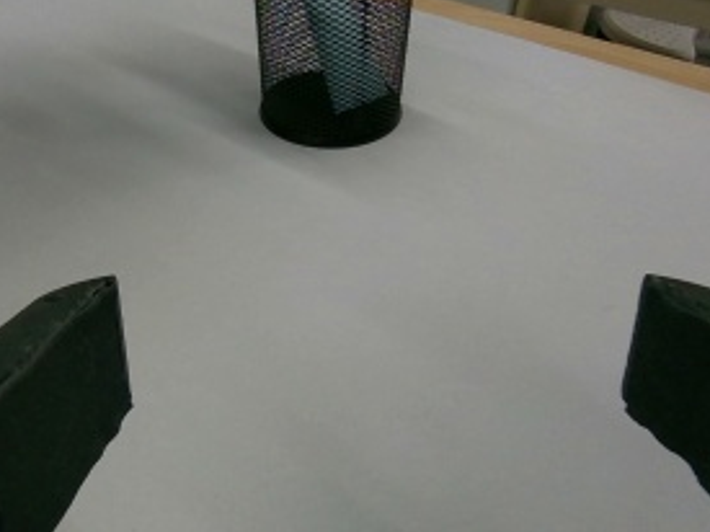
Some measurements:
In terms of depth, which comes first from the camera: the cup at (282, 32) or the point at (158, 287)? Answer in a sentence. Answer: The point at (158, 287) is in front.
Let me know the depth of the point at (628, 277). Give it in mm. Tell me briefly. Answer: Roughly 238mm from the viewpoint.
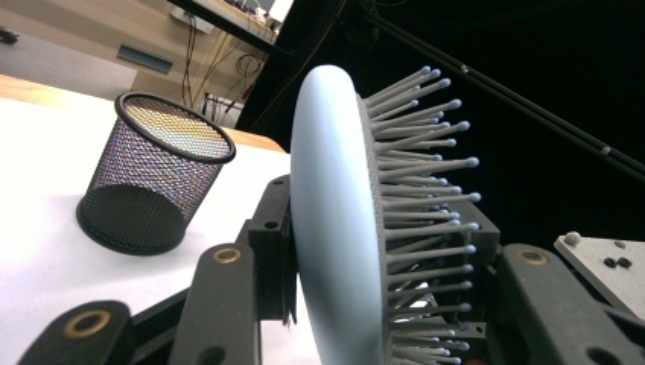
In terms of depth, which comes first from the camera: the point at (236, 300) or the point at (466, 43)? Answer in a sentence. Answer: The point at (236, 300) is in front.
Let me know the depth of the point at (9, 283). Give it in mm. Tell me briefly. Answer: Roughly 188mm from the viewpoint.
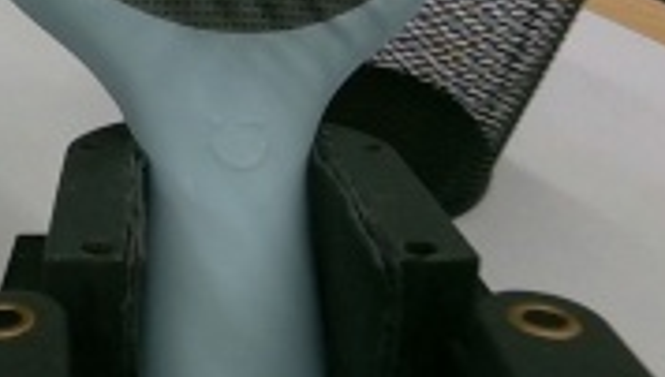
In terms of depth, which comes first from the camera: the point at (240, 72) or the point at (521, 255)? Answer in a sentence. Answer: The point at (240, 72) is in front.
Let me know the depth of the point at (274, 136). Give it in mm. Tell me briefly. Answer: Roughly 91mm from the viewpoint.
